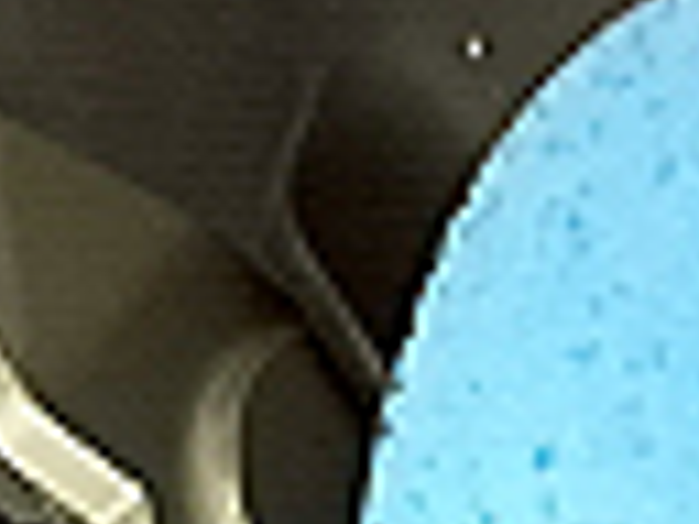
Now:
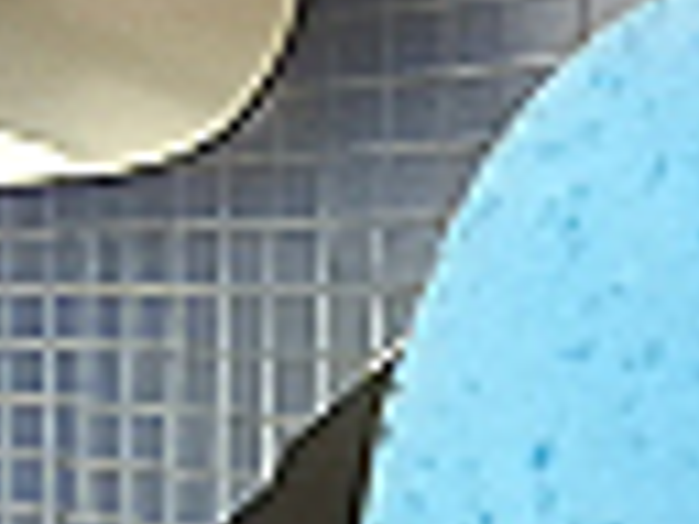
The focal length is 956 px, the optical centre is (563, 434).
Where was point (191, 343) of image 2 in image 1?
out of view
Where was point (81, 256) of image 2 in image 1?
out of view
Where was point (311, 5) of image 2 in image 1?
out of view
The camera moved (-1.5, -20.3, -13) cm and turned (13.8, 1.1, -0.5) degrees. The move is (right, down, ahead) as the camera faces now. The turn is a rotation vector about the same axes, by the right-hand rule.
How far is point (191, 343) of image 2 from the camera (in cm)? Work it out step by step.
Same point in image 1: out of view, so can't triangulate
Estimated depth ~ 79.5 cm
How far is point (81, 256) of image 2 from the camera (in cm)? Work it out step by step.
Same point in image 1: out of view, so can't triangulate
Estimated depth ~ 84.0 cm
